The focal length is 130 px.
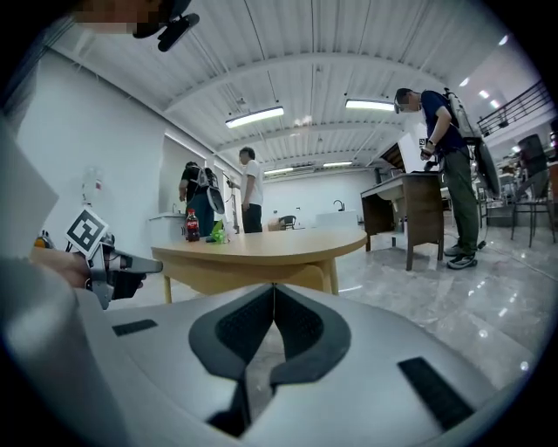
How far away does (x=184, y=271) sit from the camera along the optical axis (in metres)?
0.35

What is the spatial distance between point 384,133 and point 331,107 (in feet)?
7.50

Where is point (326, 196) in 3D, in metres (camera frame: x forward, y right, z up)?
(5.056, 1.996, 0.890)

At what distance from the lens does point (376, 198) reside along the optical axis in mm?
1449

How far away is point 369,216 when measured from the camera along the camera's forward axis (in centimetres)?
147.5

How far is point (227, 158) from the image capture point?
4.15 meters

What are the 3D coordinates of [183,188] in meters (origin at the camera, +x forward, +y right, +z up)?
(1.600, -1.311, 0.434)

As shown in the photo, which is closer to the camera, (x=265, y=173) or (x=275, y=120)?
(x=275, y=120)

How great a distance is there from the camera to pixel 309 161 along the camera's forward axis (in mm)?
4951

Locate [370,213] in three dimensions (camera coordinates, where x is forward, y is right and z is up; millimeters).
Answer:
(1469, 1201, 71)

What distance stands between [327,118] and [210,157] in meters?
3.45

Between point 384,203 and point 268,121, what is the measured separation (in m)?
3.04

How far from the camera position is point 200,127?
2.52 m

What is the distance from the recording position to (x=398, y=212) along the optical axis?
1112 millimetres

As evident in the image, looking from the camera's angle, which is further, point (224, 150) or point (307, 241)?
point (224, 150)

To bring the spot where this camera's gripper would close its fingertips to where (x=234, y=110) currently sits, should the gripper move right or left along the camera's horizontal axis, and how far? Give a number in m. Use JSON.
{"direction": "left", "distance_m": 0.900}

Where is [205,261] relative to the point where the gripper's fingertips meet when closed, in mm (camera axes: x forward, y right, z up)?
(182, -166, -50)

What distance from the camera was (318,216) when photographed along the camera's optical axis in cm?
231.1

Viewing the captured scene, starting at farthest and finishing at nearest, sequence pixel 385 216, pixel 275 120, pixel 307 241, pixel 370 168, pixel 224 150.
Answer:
pixel 370 168, pixel 224 150, pixel 275 120, pixel 385 216, pixel 307 241

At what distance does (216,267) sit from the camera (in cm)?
27.1

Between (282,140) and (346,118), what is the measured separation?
1908 mm

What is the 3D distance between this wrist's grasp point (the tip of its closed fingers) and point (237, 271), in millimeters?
162

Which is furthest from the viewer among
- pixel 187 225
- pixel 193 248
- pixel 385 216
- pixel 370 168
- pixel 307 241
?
pixel 370 168

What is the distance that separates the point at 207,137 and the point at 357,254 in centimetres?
418.7

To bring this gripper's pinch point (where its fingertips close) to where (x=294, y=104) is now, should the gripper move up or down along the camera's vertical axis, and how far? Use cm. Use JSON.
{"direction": "up", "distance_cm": 248.8}

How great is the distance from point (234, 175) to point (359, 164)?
518.9cm

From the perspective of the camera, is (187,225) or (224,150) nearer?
(187,225)
